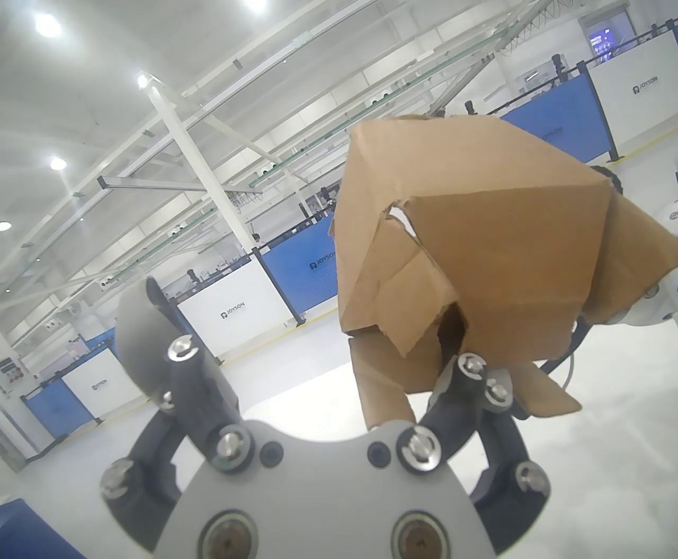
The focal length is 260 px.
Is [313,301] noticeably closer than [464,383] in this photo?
No

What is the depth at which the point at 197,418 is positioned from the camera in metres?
0.068

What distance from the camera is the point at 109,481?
61 mm

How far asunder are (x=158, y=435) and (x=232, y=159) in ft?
22.456

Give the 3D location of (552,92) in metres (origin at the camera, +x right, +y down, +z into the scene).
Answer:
(2.572, -2.141, 2.649)

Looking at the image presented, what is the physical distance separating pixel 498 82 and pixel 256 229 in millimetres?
6502

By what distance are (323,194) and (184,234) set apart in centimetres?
335.1

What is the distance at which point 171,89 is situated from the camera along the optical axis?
11.691 ft

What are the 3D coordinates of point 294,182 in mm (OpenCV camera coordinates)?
(-844, -2376, 6226)

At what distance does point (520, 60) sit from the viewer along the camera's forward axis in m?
4.926

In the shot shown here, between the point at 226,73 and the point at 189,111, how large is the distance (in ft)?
2.882

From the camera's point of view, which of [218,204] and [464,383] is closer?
[464,383]

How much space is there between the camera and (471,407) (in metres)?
0.072

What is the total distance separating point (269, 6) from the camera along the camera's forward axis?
3.451m

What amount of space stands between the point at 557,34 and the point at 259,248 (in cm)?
737.2

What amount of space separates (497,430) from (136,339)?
0.397 ft

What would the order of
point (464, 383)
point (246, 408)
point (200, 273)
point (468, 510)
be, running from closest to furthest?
point (468, 510)
point (464, 383)
point (246, 408)
point (200, 273)

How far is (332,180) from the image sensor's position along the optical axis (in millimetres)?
6224

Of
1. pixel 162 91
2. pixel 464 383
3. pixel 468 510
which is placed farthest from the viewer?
pixel 162 91

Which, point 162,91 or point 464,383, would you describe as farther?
point 162,91

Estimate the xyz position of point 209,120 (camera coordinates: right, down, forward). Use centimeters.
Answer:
(-212.0, -281.2, 435.7)

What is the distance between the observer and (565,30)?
439.7 centimetres

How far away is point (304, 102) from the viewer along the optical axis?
499.4 centimetres
